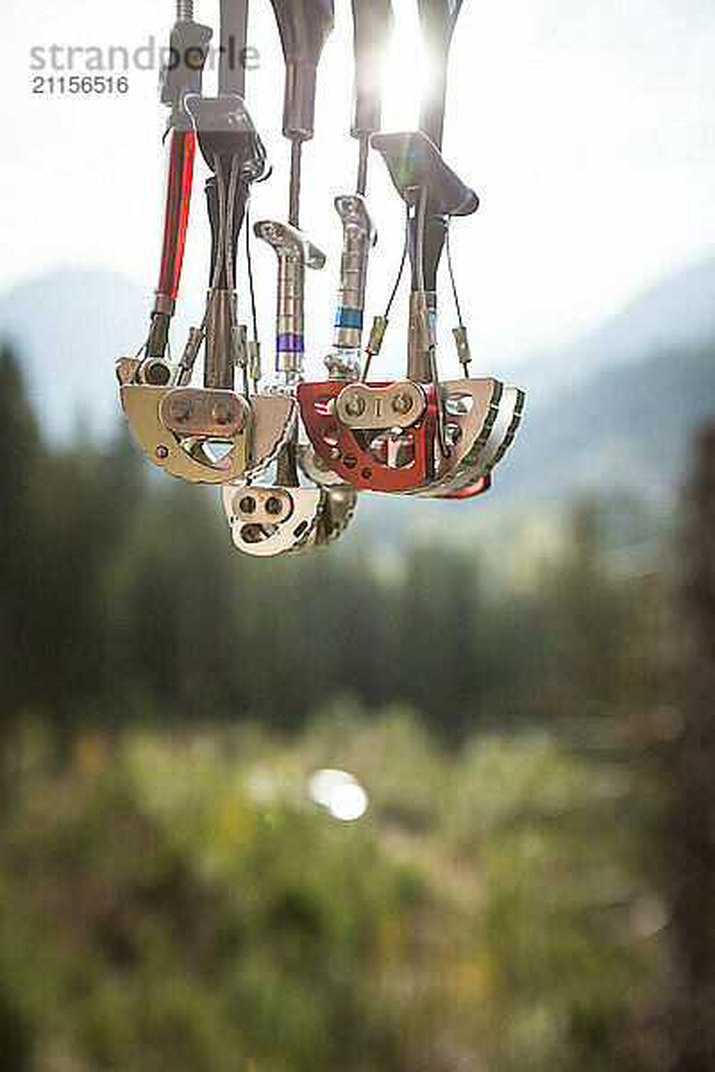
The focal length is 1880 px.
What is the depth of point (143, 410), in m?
0.617
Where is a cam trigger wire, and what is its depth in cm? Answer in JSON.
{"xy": [428, 322], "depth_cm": 62.5}
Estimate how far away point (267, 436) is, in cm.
61.3
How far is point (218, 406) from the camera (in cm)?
60.8
